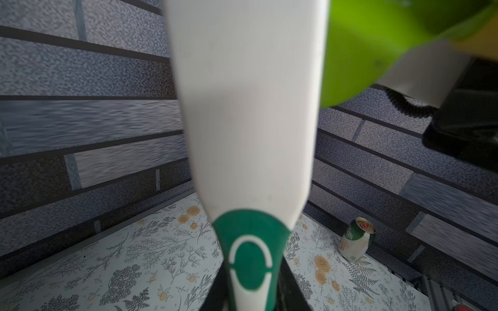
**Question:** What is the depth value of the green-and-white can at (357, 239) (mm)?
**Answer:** Roughly 487 mm.

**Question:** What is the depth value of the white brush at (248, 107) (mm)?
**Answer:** Roughly 45 mm.

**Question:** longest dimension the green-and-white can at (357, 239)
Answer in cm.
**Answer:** Roughly 12.5 cm.

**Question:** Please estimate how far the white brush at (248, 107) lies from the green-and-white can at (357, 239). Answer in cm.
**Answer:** Roughly 58.0 cm.

